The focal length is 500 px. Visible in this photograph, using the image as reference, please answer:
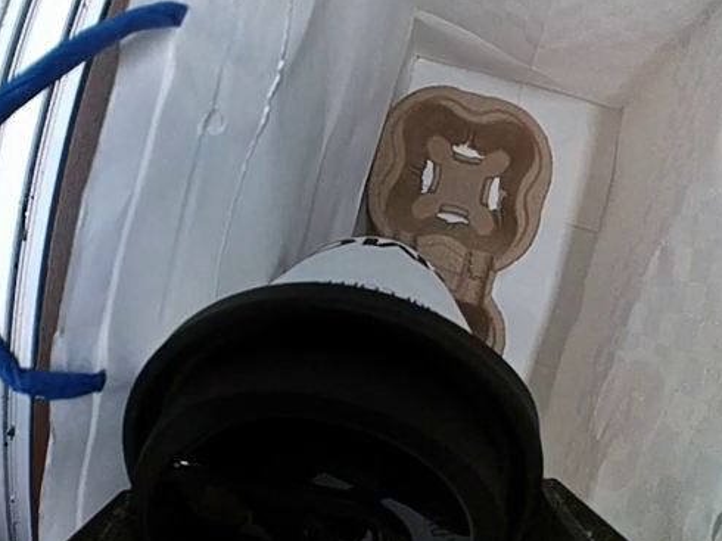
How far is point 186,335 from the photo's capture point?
8.4cm

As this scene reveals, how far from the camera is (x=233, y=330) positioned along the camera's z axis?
0.082m

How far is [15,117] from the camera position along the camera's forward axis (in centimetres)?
22.1

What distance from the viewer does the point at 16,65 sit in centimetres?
21.4

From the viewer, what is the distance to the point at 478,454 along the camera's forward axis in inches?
2.93

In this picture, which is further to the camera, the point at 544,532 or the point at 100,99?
the point at 100,99

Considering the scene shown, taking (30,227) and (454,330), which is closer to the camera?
(454,330)

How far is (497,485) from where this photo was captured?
0.075 metres

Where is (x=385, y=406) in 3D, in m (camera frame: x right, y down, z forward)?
(0.004, 0.020, 0.071)

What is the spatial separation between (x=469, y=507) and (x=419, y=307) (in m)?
0.034

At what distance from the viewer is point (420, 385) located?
0.253ft

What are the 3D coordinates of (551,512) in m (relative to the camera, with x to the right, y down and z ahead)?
(0.036, 0.046, 0.083)

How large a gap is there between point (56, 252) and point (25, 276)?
0.024 metres

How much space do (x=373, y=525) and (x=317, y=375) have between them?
30 mm

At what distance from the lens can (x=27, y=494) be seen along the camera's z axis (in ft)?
0.868

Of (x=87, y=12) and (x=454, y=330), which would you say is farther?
(x=87, y=12)

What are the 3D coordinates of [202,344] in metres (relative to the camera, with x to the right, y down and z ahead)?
(-0.027, 0.013, 0.083)

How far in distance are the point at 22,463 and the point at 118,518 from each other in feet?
0.880

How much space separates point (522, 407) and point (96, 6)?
287 millimetres

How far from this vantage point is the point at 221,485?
0.078 meters
